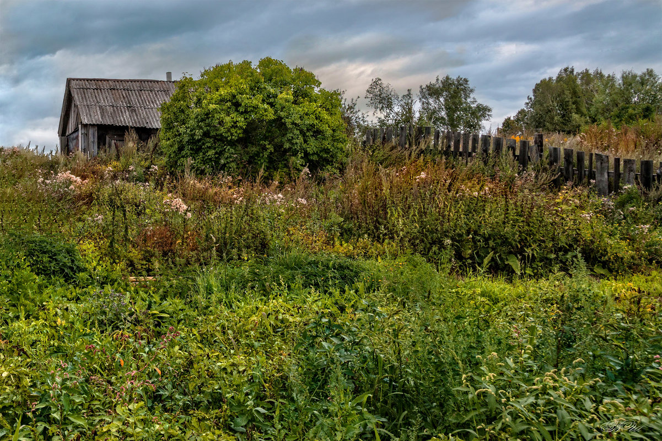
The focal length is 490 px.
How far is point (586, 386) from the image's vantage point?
218cm

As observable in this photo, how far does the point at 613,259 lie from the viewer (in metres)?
6.44

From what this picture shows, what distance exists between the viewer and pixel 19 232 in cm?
495

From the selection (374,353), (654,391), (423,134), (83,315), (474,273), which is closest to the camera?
(654,391)

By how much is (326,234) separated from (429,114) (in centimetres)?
1895

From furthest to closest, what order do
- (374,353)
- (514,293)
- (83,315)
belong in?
1. (514,293)
2. (83,315)
3. (374,353)

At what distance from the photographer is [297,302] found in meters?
3.81

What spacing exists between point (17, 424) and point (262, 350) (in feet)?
4.20

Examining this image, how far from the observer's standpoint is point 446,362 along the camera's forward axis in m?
2.37

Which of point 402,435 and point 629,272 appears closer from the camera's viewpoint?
point 402,435

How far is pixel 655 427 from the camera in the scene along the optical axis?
1770mm

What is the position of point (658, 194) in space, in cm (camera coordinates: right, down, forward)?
(600, -49, 898)

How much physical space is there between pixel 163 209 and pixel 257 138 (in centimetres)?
459

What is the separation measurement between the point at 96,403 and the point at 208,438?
656 millimetres

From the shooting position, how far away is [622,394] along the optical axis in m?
2.14

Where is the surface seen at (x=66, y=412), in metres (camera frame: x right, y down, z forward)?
(-1.26, 0.92, 2.35)

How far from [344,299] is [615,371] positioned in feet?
6.89

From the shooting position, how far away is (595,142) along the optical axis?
46.2 ft

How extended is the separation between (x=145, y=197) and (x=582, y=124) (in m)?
22.2

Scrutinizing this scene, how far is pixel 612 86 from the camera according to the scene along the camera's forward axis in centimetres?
2898

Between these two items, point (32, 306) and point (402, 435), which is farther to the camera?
point (32, 306)

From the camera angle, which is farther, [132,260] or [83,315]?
[132,260]

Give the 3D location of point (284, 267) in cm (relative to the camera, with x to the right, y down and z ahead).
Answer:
(-46, 46, 483)
